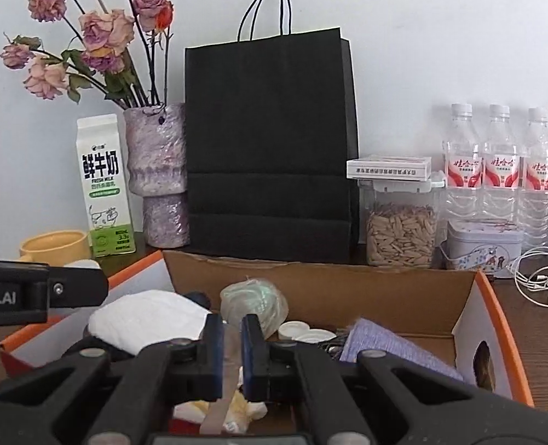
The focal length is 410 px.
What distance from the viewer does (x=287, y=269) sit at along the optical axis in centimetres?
39.2

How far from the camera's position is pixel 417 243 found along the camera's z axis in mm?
532

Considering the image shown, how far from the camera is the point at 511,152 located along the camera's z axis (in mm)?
529

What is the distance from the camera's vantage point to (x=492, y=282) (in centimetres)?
47.7

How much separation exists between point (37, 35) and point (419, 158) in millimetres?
889

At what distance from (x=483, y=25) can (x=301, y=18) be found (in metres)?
0.301

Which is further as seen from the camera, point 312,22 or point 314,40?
point 312,22

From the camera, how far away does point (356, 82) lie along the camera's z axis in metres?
0.620

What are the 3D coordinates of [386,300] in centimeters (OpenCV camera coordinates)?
(10.7, 7.3, 37.0)

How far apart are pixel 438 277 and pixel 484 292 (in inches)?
2.11

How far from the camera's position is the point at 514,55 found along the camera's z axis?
0.524 meters

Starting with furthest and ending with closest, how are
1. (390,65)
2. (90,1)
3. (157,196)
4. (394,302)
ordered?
(90,1) > (157,196) > (390,65) > (394,302)

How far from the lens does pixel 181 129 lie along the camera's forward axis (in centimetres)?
63.0

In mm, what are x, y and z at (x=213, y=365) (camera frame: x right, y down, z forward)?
(-14, 35, 94)

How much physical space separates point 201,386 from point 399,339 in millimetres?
230

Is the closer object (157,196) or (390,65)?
(390,65)

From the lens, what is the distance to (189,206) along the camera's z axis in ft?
2.114

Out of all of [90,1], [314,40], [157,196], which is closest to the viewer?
[314,40]

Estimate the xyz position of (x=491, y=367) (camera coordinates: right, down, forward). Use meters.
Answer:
(0.150, 0.096, 0.236)

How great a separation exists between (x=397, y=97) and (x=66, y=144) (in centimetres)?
71.0

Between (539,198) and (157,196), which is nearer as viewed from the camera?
(539,198)

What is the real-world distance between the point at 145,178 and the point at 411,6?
1.700ft

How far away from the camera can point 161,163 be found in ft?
2.075
